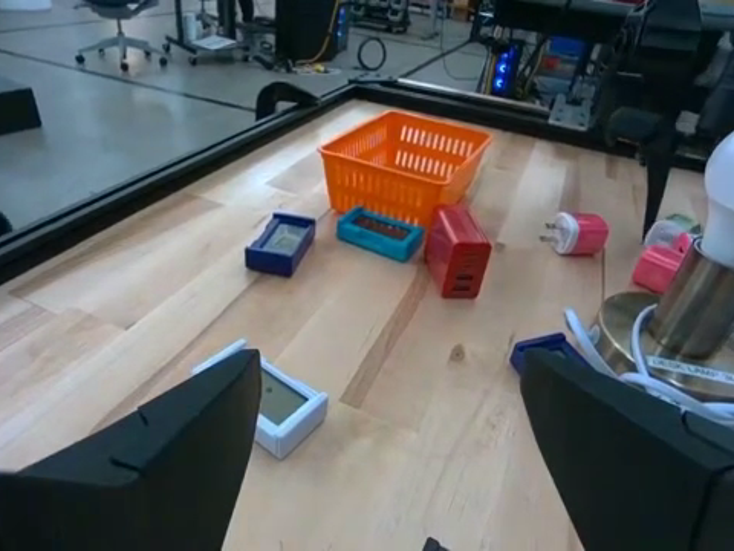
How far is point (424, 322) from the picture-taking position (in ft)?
1.059

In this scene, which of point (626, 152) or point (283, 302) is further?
point (626, 152)

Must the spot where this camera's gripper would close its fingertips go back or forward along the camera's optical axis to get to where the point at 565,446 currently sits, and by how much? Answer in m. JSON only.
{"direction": "back", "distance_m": 0.019}

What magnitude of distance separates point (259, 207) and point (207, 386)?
1.189ft

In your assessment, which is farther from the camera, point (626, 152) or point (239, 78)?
point (239, 78)

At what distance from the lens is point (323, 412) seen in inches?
9.62

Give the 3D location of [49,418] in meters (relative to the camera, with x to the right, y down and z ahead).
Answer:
(-0.153, 0.069, 0.231)

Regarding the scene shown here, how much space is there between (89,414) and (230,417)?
19.3 cm

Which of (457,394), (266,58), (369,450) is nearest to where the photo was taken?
(369,450)

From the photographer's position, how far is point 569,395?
89 millimetres

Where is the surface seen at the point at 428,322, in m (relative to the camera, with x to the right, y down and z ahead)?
(0.040, 0.030, 0.323)

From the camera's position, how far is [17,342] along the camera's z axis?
26.8 centimetres

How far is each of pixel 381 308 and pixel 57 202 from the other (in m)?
2.232

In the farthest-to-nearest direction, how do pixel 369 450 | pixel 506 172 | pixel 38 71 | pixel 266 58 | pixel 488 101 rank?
pixel 266 58 > pixel 38 71 > pixel 488 101 > pixel 506 172 > pixel 369 450

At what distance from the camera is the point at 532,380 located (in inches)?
4.08

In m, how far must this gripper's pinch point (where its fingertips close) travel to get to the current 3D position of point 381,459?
0.139

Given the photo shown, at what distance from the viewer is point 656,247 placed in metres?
0.386

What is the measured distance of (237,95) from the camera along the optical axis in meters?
3.549

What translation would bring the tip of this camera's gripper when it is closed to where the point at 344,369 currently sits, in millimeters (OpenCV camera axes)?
(-19, 33, 169)

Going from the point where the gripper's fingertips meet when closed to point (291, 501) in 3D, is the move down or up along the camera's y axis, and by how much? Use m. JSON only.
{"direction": "down", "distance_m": 0.077}

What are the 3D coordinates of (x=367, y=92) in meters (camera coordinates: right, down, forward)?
(0.001, -0.276, 0.752)

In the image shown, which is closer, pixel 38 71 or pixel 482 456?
pixel 482 456

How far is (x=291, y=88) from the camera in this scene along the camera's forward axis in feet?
2.074

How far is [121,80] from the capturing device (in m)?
3.636

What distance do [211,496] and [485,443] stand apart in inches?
7.68

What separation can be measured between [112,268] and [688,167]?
2.178 feet

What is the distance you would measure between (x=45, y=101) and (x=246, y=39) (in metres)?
1.987
